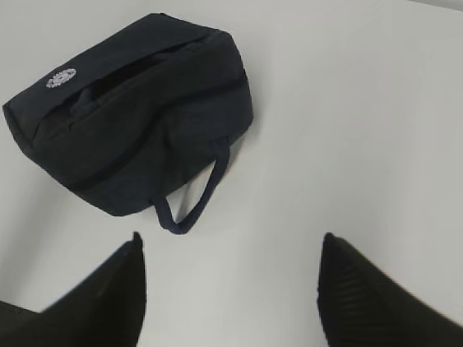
Guess how far the lunch bag located at (136, 108) is from the lens. Use m. A rough figure will do.
0.36 m
Within 0.038 m, is the end effector aimed at the lunch bag located at (136, 108)? Return a boolean.
false
